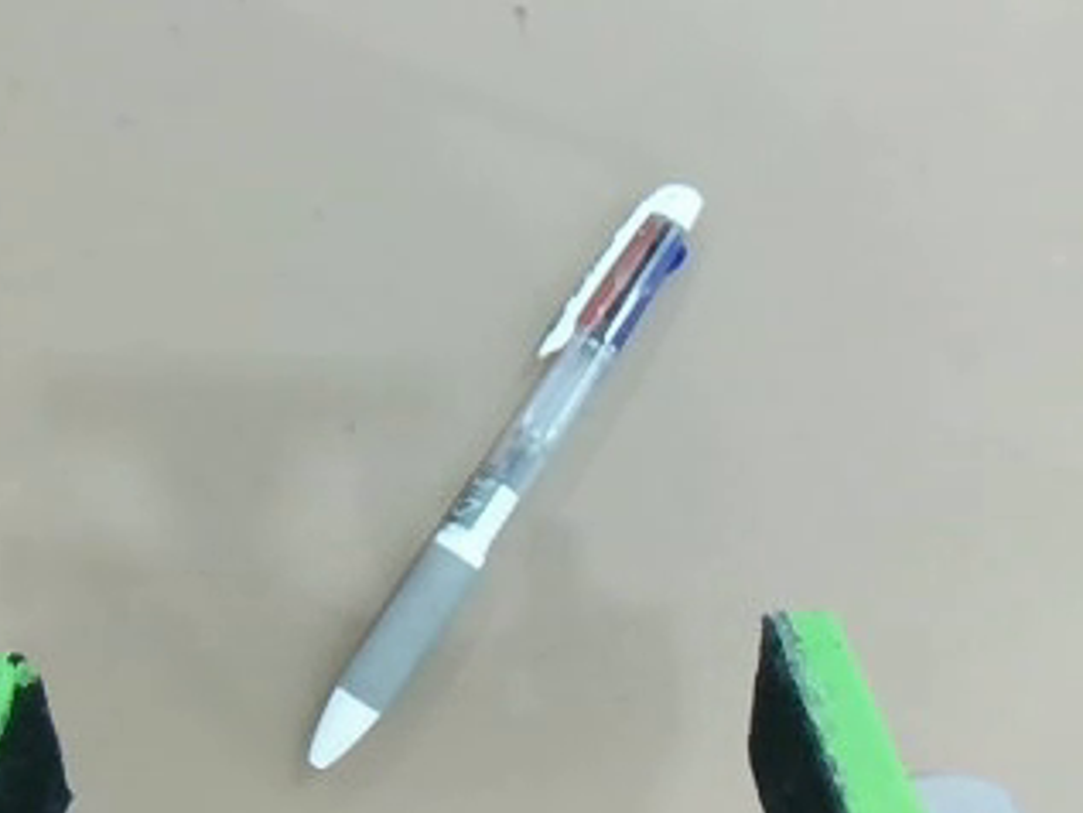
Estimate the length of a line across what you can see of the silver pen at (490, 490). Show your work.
Real size ≈ 14.2 cm
Endpoints: (313, 767), (686, 186)
Apparent size = √((686 - 313)² + (767 - 186)²) = 690 px
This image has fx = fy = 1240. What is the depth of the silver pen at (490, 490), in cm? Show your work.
Depth = focal length × real size / apparent size = 1240 × 14.2 / 690 = 25.5 cm
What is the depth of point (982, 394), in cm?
26.9
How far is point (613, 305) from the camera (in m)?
0.251
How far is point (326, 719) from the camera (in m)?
0.235
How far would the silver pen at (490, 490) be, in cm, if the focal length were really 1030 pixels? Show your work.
Depth = focal length × real size / apparent size = 1030 × 14.2 / 690 = 21.2 cm
